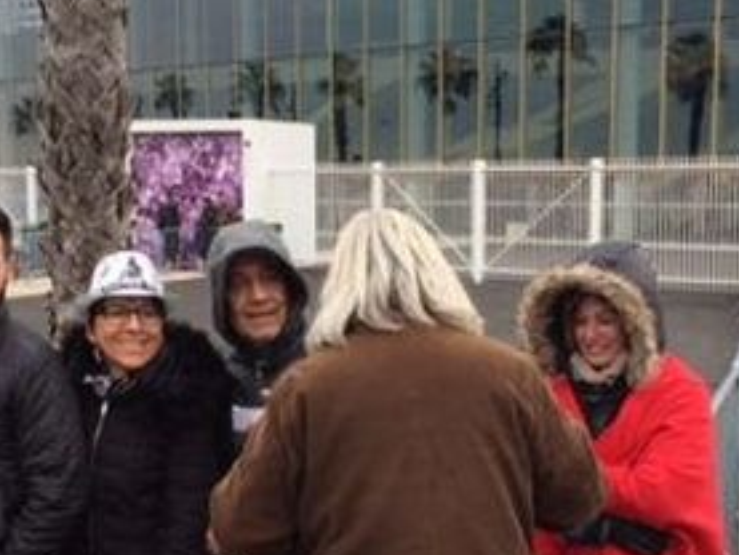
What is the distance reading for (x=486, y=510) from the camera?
2639mm

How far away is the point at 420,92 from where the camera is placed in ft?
102

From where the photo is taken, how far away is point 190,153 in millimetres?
23656

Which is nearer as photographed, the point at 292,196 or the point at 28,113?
the point at 292,196

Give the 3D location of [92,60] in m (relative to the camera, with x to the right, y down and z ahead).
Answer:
(-1.04, -0.82, 5.14)

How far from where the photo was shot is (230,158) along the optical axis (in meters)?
23.4

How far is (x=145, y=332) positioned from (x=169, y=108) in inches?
1318

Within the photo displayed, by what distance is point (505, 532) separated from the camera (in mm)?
2670

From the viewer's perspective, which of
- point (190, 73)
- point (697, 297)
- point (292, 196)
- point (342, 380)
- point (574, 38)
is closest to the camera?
point (342, 380)

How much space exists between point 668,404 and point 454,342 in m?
0.95

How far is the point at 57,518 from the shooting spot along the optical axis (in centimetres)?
333

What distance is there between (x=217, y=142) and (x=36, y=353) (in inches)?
802

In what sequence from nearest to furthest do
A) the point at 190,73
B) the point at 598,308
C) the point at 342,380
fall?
the point at 342,380 < the point at 598,308 < the point at 190,73

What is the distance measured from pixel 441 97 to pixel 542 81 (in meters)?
2.69

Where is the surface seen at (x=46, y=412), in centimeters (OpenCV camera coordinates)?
(-80, 33, 335)

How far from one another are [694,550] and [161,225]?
2102cm

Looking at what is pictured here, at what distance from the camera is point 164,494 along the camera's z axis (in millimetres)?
3346

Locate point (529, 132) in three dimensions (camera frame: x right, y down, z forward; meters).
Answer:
(3.43, -3.11, 29.03)

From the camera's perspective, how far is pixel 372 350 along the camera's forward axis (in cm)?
259

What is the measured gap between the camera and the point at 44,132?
5199 mm

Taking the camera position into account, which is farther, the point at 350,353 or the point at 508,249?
the point at 508,249

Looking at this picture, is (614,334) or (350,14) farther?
(350,14)

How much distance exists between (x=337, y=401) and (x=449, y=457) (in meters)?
0.24
